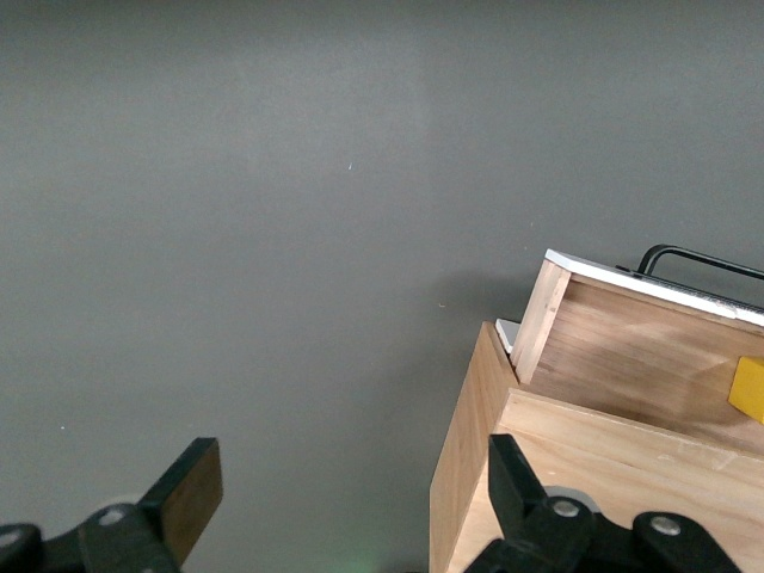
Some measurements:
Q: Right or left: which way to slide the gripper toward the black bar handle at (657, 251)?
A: right
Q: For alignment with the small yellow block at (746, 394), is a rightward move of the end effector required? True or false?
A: true
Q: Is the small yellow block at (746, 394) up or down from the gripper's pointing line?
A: down
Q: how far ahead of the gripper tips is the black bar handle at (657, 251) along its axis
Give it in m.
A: 0.250
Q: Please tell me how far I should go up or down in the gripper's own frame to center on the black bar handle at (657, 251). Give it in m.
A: 0.076 up
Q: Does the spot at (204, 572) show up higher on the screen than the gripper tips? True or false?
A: false
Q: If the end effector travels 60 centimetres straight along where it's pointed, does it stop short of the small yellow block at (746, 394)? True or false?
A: false
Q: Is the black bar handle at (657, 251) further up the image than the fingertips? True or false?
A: true
